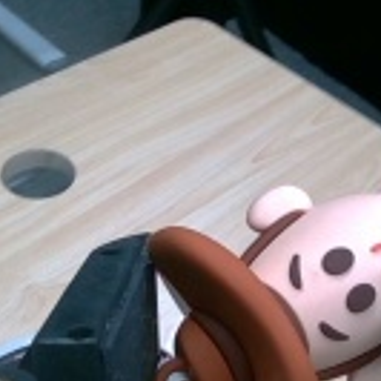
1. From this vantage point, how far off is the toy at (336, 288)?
9.6 centimeters
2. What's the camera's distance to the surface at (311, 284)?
9.7 centimeters
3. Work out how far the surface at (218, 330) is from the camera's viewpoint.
9.5 centimeters
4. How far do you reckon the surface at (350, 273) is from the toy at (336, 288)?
0.4 centimeters
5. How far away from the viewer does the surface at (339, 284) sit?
9.6 centimeters
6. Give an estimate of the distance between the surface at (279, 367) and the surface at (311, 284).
1.6 centimeters
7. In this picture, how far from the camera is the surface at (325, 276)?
9.7 centimeters
